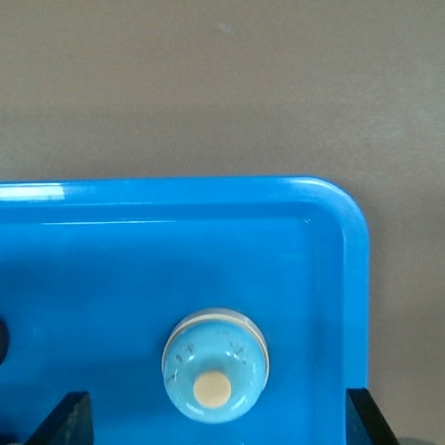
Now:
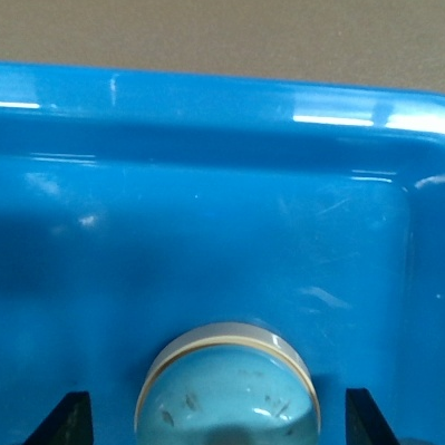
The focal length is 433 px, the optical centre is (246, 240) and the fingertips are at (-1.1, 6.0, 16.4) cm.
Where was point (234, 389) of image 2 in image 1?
[213, 341]
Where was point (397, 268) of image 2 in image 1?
[307, 268]
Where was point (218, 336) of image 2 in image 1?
[204, 315]
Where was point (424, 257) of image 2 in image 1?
[320, 260]
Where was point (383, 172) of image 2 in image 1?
[290, 214]
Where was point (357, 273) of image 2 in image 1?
[283, 273]
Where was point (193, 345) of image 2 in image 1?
[190, 321]
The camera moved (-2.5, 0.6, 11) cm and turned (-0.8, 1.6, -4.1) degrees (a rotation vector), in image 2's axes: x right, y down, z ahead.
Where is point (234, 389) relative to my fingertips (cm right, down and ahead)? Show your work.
Match in image 1: (213, 341)
Lens distortion: small
Corrected for the turn = (213, 341) rotated by (0.8, -1.6, 4.1) degrees = (194, 332)
Disparity in y = 332 − 389 = -57 px
Pixels from centre = 332 − 240 = 92 px
Depth = (focal length × move down − pixels from centre × move ahead) ÷ disparity = (433 × 0.6 − 92 × 11) ÷ (-57) = (259.8 − 1012) ÷ (-57) = -752.2 ÷ (-57) = 13.2 cm
Right of the camera = (x − centre x) × depth ÷ focal length = (234 − 246) × 13.2 ÷ 433 = -0.4 cm
Down from the camera = (y − centre y) × depth ÷ focal length = (389 − 240) × 13.2 ÷ 433 = 4.5 cm
Offset = (right, down, depth) − fingertips = (-0.4, 4.5, 13.2) − (-1.1, 6.0, 16.4) = (0.7, -1.5, -3.2) cm
Between the fingers? maybe
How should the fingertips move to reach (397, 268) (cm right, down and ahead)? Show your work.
Match in image 1: (307, 268)
Lens distortion: small
Corrected for the turn = (307, 268) rotated by (0.8, -1.6, 4.1) degrees = (293, 266)
Disparity in x = 293 − 397 = -104 px
Pixels from centre = 293 − 246 = 47 px
Depth = (focal length × move right − pixels from centre × move ahead) ÷ disparity = (433 × (-2.5) − 47 × 11) ÷ (-104) = (-1082.5 − 517) ÷ (-104) = -1599.5 ÷ (-104) = 15.4 cm
Right of the camera = (x − centre x) × depth ÷ focal length = (397 − 246) × 15.4 ÷ 433 = 5.4 cm
Down from the camera = (y − centre y) × depth ÷ focal length = (268 − 240) × 15.4 ÷ 433 = 1.0 cm
Offset = (right, down, depth) − fingertips = (5.4, 1.0, 15.4) − (-1.1, 6.0, 16.4) = (6.5, -5.0, -1.0) cm
Between the fingers? no
